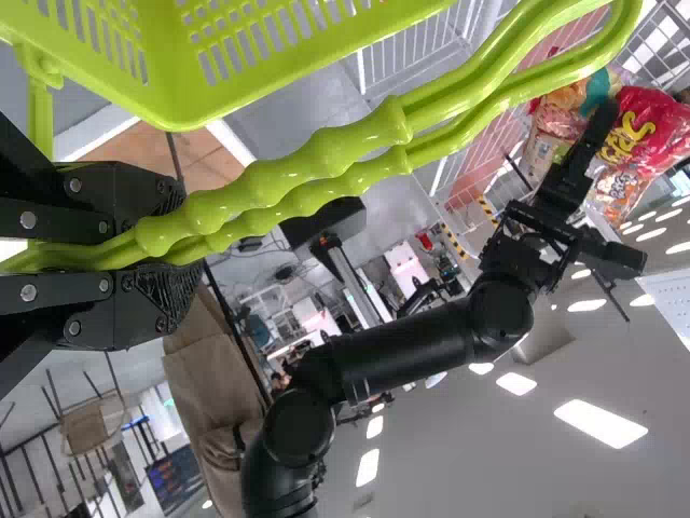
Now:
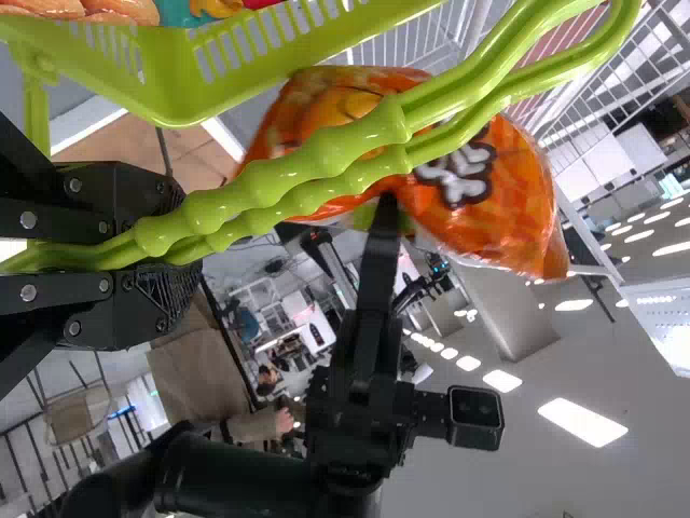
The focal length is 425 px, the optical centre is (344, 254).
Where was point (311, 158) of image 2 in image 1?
moved
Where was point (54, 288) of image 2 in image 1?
on the gripper
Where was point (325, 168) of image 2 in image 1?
moved
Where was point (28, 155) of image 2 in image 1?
on the gripper
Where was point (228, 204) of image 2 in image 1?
moved
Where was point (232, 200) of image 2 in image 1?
moved
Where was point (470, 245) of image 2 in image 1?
moved
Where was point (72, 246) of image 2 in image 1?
on the gripper
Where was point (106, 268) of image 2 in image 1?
on the gripper
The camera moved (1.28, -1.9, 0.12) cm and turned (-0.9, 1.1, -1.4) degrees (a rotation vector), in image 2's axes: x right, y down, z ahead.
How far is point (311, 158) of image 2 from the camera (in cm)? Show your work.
Match in image 1: it moved, so can't triangulate
Depth ≈ 11.7 cm
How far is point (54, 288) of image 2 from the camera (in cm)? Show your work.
Match in image 1: it moves with the camera, so can't triangulate
Depth ≈ 11.0 cm
